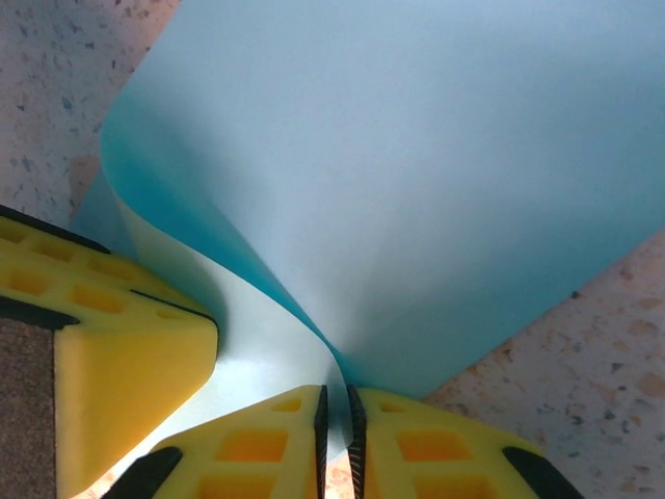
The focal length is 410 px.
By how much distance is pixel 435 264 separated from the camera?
79mm

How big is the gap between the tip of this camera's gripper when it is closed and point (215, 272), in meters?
0.043

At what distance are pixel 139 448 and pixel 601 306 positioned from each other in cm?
13.0

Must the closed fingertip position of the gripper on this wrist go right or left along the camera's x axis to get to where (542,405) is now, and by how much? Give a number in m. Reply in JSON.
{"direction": "right", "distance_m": 0.038}

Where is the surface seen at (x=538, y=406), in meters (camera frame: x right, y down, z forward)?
(0.039, 0.029, 0.077)

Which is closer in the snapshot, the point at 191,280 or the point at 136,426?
the point at 136,426

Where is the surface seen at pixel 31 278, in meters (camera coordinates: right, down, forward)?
(-0.058, 0.005, 0.078)

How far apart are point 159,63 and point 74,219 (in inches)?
2.13

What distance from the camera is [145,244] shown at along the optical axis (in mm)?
108

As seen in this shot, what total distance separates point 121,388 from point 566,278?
83 millimetres

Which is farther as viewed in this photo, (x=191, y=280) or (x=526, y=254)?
(x=191, y=280)

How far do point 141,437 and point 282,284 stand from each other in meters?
0.043

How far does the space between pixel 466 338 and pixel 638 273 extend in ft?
0.101

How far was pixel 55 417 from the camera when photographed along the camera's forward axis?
0.068m

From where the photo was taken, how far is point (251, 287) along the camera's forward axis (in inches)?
3.82

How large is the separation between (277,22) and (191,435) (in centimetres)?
7.9

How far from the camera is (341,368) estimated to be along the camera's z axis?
0.092 m

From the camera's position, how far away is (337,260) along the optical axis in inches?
3.44

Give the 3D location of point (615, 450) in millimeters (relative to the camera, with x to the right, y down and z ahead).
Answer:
(51, 36, 73)

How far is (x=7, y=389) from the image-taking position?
2.48 inches

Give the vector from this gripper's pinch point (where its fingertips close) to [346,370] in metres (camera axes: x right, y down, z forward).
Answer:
(0.001, -0.008, -0.001)

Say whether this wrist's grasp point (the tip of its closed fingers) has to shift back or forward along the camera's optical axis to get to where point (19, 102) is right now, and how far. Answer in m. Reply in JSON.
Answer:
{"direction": "forward", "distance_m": 0.025}

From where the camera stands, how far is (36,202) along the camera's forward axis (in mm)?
123

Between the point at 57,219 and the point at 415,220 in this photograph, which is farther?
the point at 57,219

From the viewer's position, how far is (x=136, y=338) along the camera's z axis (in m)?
0.076
